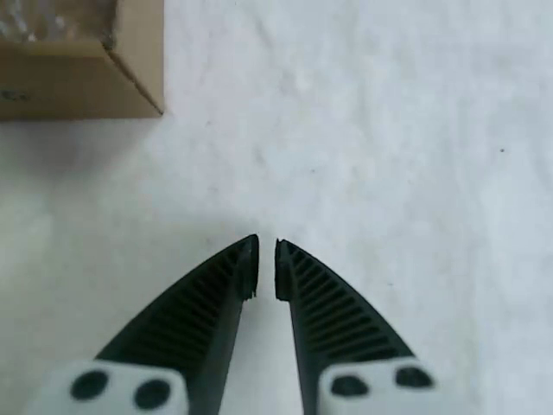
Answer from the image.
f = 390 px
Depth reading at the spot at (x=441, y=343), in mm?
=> Approx. 144 millimeters.
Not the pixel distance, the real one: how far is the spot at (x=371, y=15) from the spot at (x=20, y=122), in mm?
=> Approx. 146 millimeters.
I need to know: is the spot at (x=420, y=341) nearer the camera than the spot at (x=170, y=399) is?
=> No.
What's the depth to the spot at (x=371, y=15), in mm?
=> Approx. 158 millimeters.
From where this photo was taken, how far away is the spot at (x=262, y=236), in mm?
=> Approx. 149 millimeters.
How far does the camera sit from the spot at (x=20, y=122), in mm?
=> Approx. 153 millimeters.
